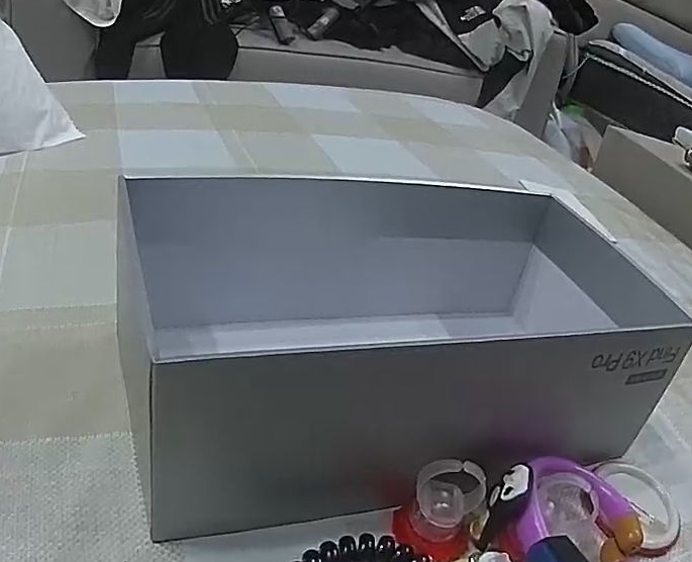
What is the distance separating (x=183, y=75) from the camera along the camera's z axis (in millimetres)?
1179

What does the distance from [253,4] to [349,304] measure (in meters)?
1.23

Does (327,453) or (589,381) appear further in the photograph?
(589,381)

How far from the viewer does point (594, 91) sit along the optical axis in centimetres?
209.8

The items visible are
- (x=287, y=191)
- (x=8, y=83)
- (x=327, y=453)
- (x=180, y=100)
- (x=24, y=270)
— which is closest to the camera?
(x=327, y=453)

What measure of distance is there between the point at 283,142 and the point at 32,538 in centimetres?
35.0

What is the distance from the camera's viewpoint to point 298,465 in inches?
6.07

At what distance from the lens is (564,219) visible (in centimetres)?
25.9

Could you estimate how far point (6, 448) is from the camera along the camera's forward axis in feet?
0.54

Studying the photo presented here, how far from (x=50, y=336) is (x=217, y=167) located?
7.62 inches

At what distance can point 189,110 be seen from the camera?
476 millimetres

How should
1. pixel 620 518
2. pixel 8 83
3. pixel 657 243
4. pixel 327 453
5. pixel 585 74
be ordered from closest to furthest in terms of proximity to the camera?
pixel 327 453
pixel 620 518
pixel 8 83
pixel 657 243
pixel 585 74

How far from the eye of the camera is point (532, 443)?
0.19 m

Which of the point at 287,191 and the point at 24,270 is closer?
the point at 287,191

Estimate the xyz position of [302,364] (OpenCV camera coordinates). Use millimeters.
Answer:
(-9, 18, 135)

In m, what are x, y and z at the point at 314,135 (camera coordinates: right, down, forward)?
(-0.022, -0.112, 0.471)

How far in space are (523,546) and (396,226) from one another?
0.432ft

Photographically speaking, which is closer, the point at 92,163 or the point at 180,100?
the point at 92,163

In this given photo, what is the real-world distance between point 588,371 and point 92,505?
151mm

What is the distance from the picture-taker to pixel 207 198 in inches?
8.29

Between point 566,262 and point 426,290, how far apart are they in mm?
63

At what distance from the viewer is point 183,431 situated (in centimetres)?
13.3

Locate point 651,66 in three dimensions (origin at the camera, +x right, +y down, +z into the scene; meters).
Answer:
(1.094, -0.782, 1.933)
